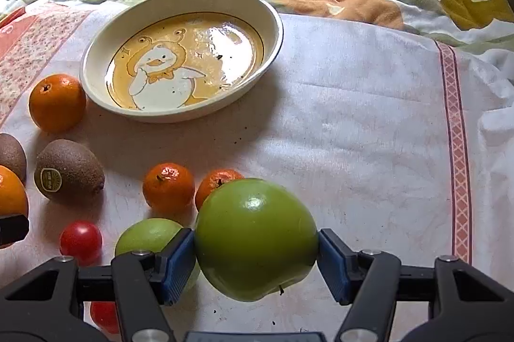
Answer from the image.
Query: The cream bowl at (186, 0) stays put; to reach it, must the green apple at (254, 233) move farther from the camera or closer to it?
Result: farther
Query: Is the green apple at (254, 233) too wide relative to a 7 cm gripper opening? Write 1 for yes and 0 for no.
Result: 0
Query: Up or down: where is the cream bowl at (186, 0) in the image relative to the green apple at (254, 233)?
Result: up
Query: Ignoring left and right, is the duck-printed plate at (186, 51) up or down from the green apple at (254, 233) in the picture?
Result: up
